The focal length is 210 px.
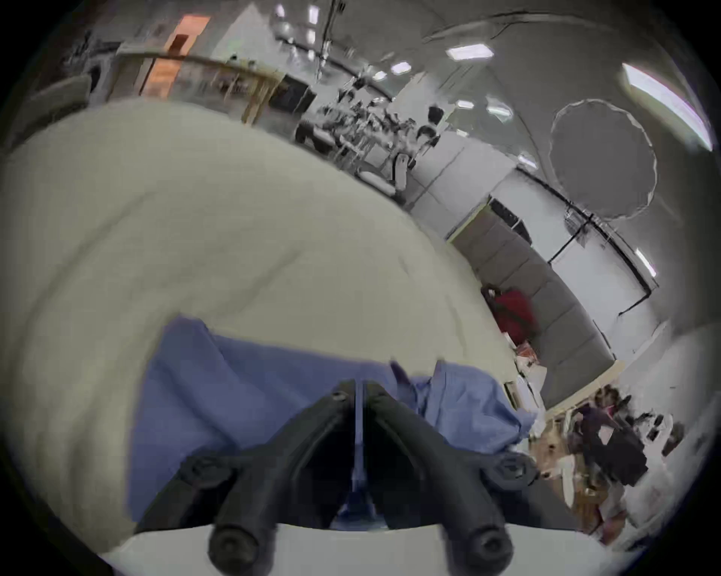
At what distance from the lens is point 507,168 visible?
6.730 feet

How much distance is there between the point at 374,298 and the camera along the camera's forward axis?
335mm

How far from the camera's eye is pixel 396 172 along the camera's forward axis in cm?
230.7

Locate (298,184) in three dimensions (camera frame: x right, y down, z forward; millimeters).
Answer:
(-155, -259, 476)

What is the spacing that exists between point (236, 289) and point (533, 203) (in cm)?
800.5

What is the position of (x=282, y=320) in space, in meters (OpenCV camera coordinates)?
(-0.079, 0.032, 0.203)

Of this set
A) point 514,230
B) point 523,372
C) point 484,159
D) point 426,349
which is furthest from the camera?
point 514,230

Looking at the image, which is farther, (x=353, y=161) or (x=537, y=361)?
(x=353, y=161)

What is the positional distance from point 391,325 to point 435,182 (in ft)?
11.249

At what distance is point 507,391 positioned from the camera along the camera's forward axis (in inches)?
16.54

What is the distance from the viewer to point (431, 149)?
3262mm

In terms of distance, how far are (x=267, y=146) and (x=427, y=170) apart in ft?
11.220

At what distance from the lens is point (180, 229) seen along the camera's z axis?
0.184 metres

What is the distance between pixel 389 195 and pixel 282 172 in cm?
208.7

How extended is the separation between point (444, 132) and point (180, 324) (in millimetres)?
4491

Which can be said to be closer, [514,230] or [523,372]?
[523,372]

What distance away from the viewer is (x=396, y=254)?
0.533 m

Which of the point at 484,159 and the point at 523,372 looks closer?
the point at 523,372

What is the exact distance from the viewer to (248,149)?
0.470 meters

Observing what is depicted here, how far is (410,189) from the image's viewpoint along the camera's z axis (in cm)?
346.0

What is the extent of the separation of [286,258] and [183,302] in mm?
147

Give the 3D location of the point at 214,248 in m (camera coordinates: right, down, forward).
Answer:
(-0.165, -0.045, 0.203)

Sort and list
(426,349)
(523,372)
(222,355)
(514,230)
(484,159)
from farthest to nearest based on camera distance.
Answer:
1. (514,230)
2. (484,159)
3. (523,372)
4. (426,349)
5. (222,355)
